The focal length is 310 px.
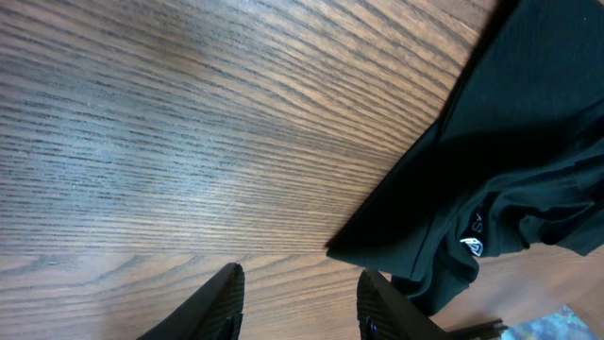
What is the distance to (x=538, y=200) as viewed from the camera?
0.824ft

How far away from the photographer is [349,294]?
0.924ft

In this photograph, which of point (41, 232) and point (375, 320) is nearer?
point (375, 320)

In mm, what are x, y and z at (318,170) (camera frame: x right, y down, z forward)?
(8, 0, 168)

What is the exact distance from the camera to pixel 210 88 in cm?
11.9

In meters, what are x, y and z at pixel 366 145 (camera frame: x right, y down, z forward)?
(0.035, -0.014, 0.171)

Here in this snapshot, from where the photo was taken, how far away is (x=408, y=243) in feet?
0.666

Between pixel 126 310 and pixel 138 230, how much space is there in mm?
68

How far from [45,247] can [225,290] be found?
0.114m

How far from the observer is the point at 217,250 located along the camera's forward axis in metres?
0.178

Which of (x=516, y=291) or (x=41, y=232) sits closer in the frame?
(x=41, y=232)

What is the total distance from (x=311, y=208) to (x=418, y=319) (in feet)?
0.411

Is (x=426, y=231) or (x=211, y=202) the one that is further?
(x=426, y=231)

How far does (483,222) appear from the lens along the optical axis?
24.2 centimetres

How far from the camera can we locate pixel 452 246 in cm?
23.6

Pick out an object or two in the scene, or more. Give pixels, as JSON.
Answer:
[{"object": "white logo", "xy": [472, 246]}]

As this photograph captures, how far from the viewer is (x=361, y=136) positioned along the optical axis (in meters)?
0.165

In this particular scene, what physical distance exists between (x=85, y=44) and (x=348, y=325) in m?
0.333
